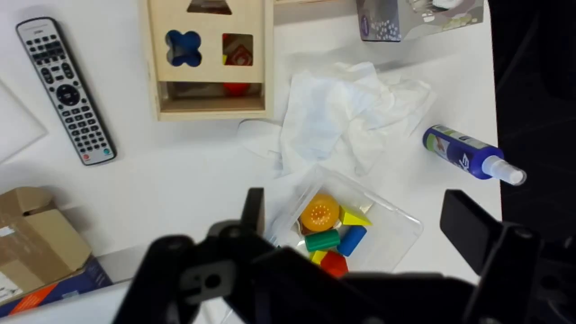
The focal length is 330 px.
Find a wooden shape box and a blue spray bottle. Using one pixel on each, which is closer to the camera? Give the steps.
Wooden shape box: pixel (206, 101), depth ≈ 42.5 cm
Blue spray bottle: pixel (468, 152), depth ≈ 47.7 cm
Depths: 42.5 < 47.7
Closer to the camera: wooden shape box
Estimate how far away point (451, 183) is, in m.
0.644
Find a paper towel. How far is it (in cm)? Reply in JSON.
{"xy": [337, 112], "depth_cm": 51.0}
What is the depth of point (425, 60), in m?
0.550
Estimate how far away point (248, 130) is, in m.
0.538
